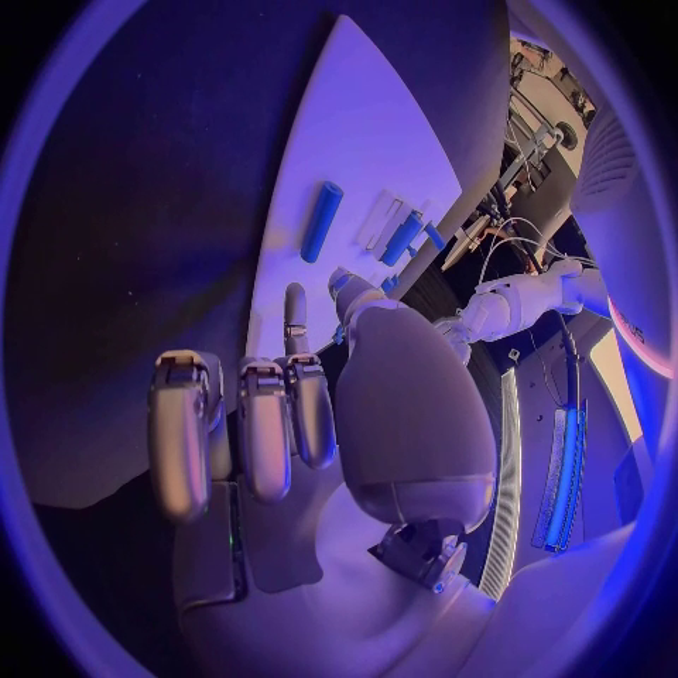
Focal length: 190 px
[request] Tell me how far into the scene the spot at pixel (311, 218) sits, measured from the camera. Reply in plain English.
[reply] Approximately 12.5 cm.
[request] which is deeper the spot at pixel (187, 329) or the spot at pixel (321, 294)
Reply in plain English.
[reply] I'd go with the spot at pixel (321, 294).
[request] which is nearer, the spot at pixel (280, 329) or the spot at pixel (439, 243)
Reply in plain English.
[reply] Looks like the spot at pixel (280, 329).
[request] Is the spot at pixel (281, 290) in excess of 7 cm from the lens?
[reply] yes
